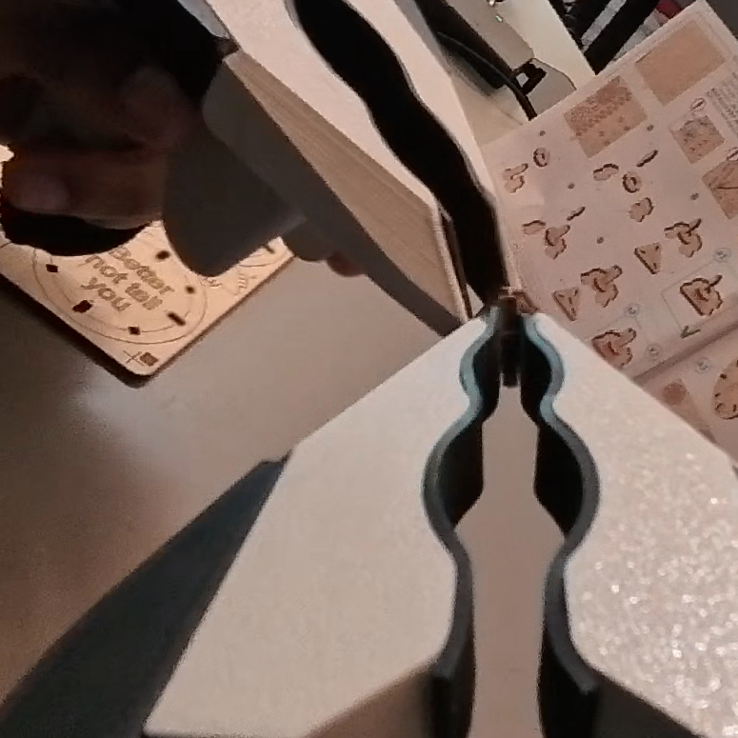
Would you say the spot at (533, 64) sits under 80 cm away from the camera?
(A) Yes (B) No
(A)
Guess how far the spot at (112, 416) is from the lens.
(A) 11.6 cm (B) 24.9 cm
(B)
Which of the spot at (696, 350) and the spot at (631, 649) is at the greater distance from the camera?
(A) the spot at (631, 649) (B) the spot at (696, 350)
(B)
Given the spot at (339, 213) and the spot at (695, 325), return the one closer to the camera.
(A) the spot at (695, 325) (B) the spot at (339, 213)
(B)
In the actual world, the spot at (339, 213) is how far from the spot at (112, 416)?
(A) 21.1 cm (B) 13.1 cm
(B)
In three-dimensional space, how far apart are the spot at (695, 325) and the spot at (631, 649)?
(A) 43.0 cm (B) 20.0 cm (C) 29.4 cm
(C)
